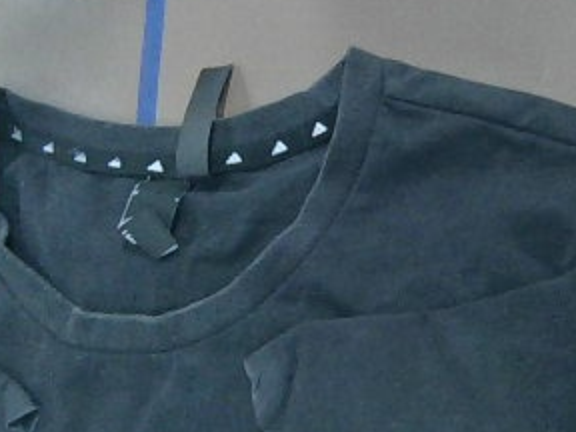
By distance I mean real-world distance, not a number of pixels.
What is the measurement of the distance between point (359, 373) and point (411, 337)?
0.023 m

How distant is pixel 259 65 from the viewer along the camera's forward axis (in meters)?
0.403

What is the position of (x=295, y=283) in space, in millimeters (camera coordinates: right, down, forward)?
(3, 26, 360)

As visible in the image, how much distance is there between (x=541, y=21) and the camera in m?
0.354

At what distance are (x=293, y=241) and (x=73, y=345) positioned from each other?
0.107 metres

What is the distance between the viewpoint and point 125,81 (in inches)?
17.01

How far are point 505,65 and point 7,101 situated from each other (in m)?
0.231

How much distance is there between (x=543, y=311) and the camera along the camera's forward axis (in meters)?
0.315

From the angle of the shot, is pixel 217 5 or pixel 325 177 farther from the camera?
pixel 217 5

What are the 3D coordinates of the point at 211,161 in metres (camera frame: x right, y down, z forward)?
(-0.032, -0.022, 0.390)

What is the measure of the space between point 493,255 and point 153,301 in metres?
0.143

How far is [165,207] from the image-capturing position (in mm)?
393

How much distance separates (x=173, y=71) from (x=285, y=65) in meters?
0.055

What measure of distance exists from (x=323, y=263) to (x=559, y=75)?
0.114m

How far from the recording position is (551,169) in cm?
33.0

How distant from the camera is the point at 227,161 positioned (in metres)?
0.388

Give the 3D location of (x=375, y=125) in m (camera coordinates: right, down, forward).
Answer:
(0.034, -0.035, 0.360)

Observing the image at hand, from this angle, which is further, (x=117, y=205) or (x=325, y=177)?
(x=117, y=205)

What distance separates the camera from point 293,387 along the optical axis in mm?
341

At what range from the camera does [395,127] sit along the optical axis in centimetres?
35.7
